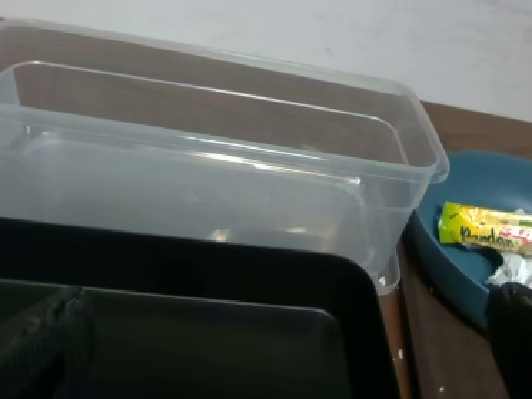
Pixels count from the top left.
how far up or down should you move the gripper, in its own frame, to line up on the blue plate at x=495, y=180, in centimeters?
14.1cm down
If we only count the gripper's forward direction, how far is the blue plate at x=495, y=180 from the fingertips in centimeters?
about 29.1cm
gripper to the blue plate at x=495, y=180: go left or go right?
right
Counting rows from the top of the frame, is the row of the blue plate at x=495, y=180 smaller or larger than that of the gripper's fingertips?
smaller
